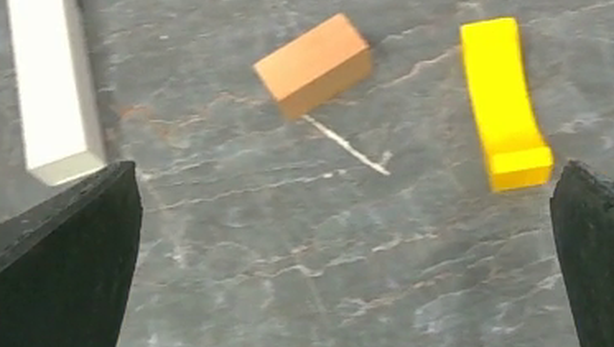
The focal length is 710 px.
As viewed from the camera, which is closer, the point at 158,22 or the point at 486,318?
the point at 486,318

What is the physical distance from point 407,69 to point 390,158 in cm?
4.8

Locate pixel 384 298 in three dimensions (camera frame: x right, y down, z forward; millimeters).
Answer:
(34, 53, 311)

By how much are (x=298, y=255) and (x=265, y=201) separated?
0.101 ft

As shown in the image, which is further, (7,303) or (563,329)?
(563,329)

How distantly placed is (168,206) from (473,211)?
0.466ft

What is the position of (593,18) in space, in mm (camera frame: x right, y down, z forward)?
(143, -77, 340)

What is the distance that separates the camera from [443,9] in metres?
0.357

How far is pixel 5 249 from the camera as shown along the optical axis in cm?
10.1

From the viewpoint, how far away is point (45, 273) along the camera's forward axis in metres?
0.107

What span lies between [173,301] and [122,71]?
0.127 meters

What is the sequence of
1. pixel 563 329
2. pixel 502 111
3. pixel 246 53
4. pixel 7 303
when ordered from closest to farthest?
pixel 7 303 → pixel 563 329 → pixel 502 111 → pixel 246 53

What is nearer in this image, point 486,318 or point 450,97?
point 486,318

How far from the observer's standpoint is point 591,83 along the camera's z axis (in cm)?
32.8

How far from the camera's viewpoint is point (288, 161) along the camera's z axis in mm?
342

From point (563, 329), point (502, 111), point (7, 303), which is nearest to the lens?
point (7, 303)

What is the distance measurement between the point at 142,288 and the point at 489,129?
172 mm

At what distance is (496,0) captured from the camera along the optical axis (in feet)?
1.159

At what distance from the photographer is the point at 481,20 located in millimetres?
351

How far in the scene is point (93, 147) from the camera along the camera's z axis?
34.7 cm

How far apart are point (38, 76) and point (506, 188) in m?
0.232

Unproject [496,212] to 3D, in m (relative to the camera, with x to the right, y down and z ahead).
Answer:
(0.085, 0.017, 0.315)

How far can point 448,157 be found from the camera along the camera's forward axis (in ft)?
1.078
